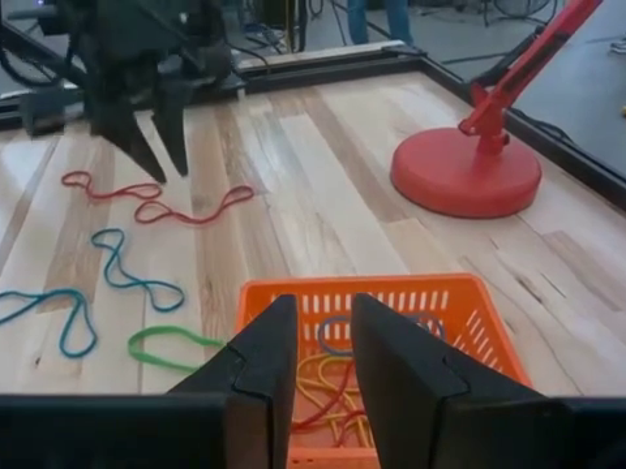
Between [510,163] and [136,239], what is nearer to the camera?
[136,239]

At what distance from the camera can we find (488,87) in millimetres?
427

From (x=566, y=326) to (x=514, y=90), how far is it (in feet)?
0.72

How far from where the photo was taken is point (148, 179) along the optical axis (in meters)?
0.49

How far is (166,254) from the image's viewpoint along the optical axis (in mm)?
384

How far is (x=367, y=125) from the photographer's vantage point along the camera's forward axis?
1.892ft

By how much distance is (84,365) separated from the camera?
293 millimetres

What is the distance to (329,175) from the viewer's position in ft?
1.58

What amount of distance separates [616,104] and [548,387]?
290.8 centimetres

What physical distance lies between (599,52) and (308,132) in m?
3.60

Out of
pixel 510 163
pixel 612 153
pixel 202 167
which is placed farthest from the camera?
pixel 612 153

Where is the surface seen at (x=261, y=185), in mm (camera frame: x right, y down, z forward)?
(-58, -54, 469)

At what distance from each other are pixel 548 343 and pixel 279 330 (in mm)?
288

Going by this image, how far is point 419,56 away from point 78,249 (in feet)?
2.03

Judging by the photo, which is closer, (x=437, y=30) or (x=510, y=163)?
(x=510, y=163)

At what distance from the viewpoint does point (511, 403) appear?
0.151 feet

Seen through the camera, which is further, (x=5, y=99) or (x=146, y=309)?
(x=5, y=99)

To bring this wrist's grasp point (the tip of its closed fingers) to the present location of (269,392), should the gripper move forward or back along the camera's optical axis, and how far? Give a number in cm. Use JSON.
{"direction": "back", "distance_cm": 5.0}

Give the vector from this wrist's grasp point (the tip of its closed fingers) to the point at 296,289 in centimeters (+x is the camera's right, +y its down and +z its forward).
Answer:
(-1.4, 1.7, 16.9)

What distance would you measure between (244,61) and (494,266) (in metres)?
0.57

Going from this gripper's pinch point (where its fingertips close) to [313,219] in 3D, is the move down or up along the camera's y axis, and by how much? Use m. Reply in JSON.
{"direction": "up", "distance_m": 0.034}

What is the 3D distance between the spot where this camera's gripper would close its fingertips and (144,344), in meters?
0.24

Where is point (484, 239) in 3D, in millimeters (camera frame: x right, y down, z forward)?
(154, 4, 394)

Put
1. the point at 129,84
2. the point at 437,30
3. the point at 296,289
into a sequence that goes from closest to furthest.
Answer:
the point at 296,289 → the point at 129,84 → the point at 437,30

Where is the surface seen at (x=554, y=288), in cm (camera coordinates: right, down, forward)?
(19.1, 4.3, 34.7)

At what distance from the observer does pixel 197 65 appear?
0.38 metres

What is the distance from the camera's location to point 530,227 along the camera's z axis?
406 millimetres
